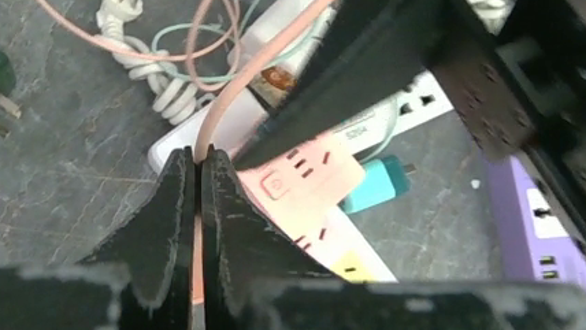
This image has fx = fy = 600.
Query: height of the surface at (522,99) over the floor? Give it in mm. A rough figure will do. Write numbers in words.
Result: Two hundred sixty-four millimetres
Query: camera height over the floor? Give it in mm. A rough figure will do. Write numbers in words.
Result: Three hundred ninety-six millimetres
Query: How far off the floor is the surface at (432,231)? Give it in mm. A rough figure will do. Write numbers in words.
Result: Zero millimetres
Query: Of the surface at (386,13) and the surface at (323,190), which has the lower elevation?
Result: The surface at (323,190)
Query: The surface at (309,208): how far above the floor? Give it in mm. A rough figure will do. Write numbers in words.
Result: Eighty-nine millimetres
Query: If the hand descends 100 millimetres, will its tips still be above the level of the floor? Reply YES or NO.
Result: YES
